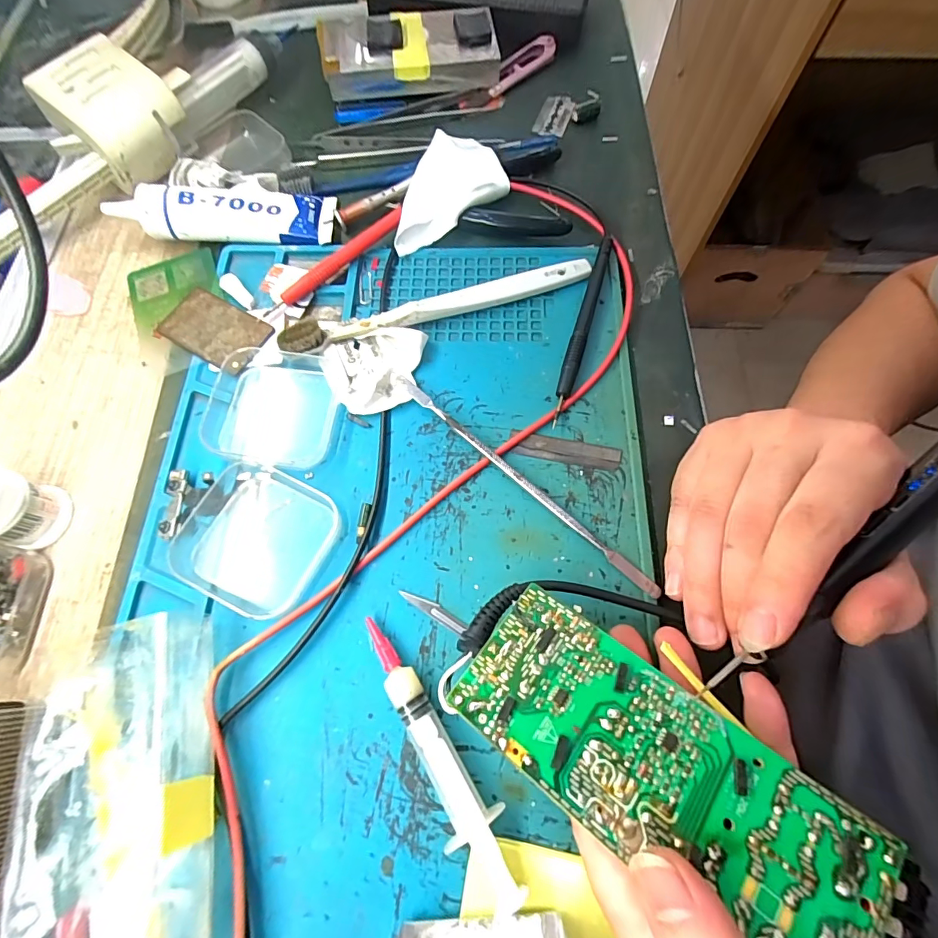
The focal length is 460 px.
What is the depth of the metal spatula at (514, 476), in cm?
23.2
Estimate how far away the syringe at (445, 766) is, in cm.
18.8
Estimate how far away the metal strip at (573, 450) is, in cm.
24.0
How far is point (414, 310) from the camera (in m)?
0.26
